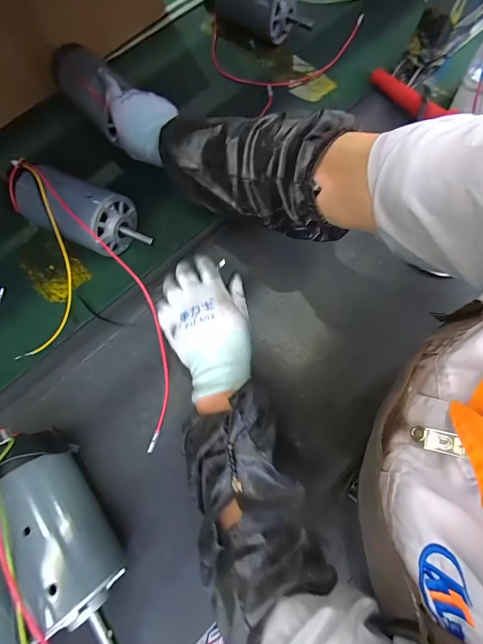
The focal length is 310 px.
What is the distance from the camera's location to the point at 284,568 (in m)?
0.238

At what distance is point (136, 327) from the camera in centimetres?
40.0

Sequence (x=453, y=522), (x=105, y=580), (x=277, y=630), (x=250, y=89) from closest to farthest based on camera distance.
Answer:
1. (x=453, y=522)
2. (x=277, y=630)
3. (x=105, y=580)
4. (x=250, y=89)

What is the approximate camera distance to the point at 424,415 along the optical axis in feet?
0.734

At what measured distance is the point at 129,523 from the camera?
0.313 meters

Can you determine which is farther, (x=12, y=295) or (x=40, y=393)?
(x=12, y=295)

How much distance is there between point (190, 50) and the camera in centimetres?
58.3

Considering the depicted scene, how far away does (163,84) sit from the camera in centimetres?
58.5

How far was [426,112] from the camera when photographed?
0.455 meters

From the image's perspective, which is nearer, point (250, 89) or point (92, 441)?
point (92, 441)

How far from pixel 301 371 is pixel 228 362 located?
0.358 ft

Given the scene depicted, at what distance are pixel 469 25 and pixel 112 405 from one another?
869 millimetres

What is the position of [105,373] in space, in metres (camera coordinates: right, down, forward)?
(-0.167, 0.063, 0.384)

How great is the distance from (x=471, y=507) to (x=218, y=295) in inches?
10.16

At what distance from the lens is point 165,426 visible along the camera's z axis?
360mm

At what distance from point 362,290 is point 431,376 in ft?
0.611

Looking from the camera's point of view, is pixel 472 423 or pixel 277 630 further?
pixel 277 630

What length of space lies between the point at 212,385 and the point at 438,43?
1.952ft

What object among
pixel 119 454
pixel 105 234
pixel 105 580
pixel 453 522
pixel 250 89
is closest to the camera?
pixel 453 522

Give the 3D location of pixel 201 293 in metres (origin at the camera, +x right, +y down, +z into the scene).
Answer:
(-0.044, -0.031, 0.339)

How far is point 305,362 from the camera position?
1.253 feet

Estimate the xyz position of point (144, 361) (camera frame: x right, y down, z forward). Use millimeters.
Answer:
(-121, 49, 389)

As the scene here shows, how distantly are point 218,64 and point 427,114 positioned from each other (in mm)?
370
